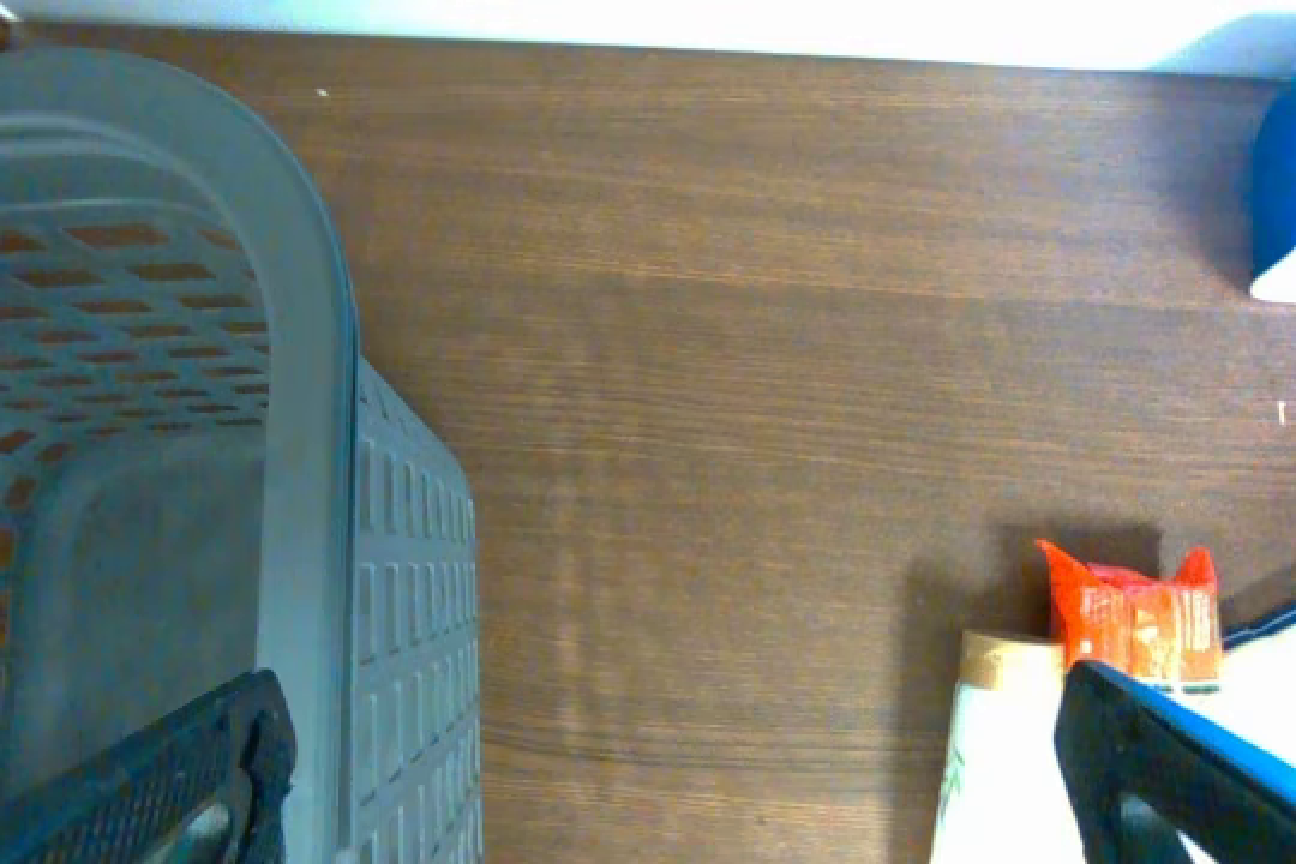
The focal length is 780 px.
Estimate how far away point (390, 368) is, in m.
0.449
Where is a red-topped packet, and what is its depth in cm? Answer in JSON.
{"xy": [1138, 622], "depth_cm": 37.8}
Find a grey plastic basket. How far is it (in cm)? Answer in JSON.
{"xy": [193, 507], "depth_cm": 43.1}
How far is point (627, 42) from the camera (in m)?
0.480
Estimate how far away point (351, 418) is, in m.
0.167
